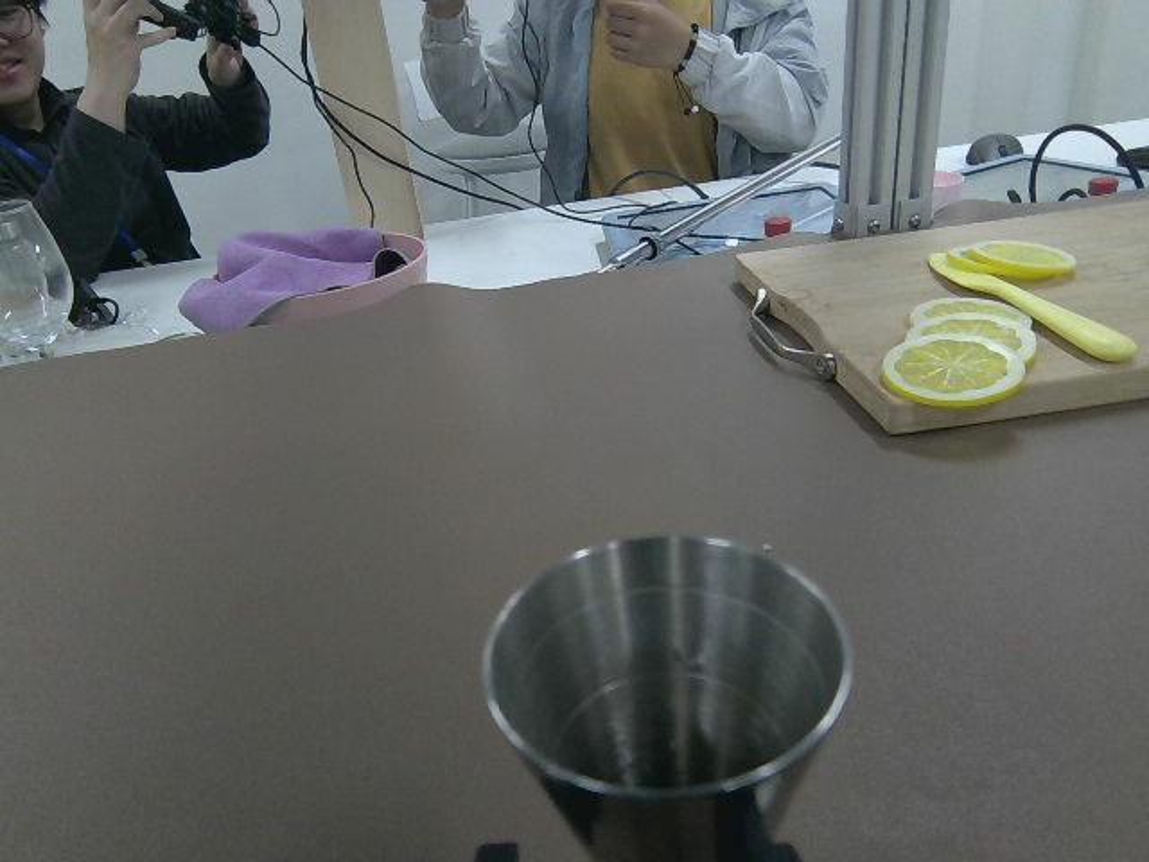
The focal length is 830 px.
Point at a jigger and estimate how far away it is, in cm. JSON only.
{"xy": [668, 672], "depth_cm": 13.7}
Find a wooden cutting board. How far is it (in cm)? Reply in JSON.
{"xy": [844, 295], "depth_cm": 48.6}
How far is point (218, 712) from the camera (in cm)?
26.9
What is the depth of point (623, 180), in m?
1.29
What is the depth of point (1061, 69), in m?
2.29
